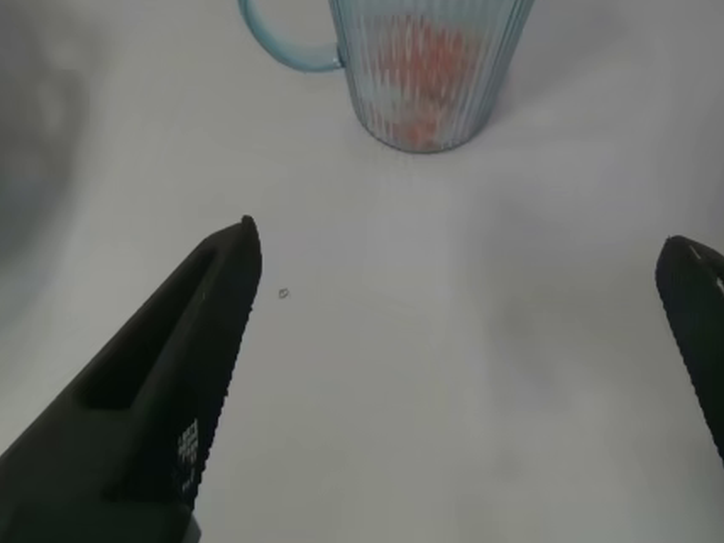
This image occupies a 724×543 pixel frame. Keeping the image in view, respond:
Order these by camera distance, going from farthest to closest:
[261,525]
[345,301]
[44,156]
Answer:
[44,156]
[345,301]
[261,525]

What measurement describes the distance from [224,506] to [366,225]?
0.13m

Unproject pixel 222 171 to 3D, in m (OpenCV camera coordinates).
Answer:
(-0.065, -0.047, 0.267)

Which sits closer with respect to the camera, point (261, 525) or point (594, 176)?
point (261, 525)

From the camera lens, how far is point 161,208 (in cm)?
26.2

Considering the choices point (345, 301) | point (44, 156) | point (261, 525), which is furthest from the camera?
point (44, 156)

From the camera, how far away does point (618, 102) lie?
272 millimetres

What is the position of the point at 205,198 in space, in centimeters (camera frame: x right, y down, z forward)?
(-7.2, -3.4, 26.3)

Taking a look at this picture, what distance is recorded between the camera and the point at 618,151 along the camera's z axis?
26.2 cm

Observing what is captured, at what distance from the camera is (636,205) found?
0.25 m

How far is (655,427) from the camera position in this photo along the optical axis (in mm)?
219

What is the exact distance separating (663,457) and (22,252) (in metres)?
0.29

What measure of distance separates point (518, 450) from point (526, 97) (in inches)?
6.80

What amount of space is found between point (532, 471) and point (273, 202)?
0.16 metres

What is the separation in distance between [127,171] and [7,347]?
0.09 meters

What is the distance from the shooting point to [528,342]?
234mm

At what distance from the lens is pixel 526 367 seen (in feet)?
0.76

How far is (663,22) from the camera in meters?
0.29

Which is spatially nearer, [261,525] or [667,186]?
[261,525]

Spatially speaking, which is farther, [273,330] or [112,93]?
[112,93]

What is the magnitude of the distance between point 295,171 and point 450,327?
4.10 inches

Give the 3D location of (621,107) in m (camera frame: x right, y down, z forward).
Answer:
(0.133, -0.084, 0.270)

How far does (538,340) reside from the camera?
23.4 cm
